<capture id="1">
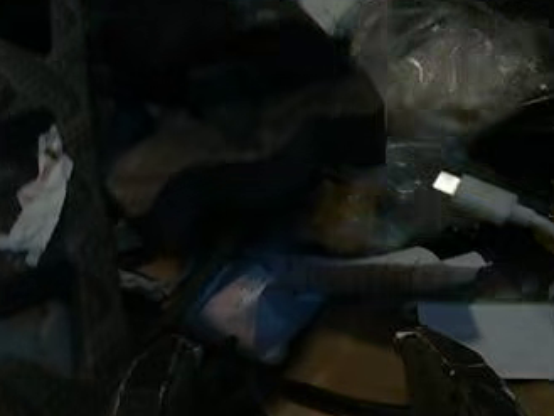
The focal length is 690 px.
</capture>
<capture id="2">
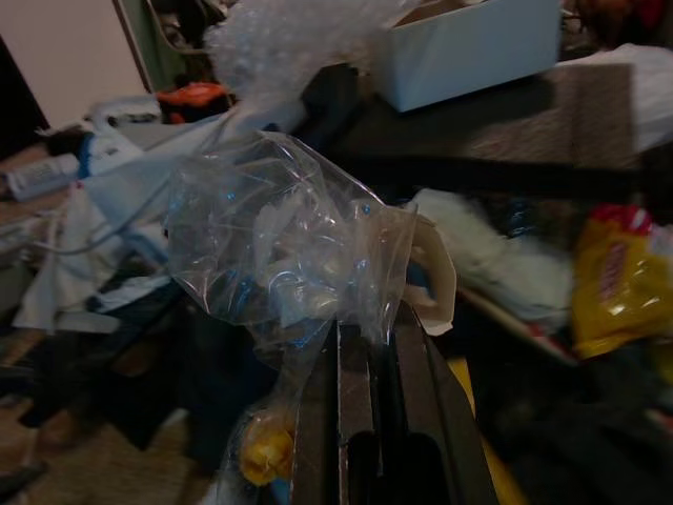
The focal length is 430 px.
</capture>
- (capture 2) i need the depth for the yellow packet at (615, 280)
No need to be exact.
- The depth is 9 inches.
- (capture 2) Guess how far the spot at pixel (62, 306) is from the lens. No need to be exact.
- 12 inches from the camera.
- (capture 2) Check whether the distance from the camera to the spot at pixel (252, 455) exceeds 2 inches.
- Yes.
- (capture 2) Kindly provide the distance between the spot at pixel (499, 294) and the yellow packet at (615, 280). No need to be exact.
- The distance is about 2 inches.
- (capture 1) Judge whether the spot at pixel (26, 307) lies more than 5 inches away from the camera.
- Yes.
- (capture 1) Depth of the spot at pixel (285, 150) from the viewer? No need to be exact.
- About 7 inches.
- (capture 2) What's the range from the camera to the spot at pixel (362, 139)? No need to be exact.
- Looks like 9 inches.
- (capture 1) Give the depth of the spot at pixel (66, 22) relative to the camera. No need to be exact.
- The camera is 8 inches from the spot at pixel (66, 22).
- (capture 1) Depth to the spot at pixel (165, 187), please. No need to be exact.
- Roughly 7 inches.
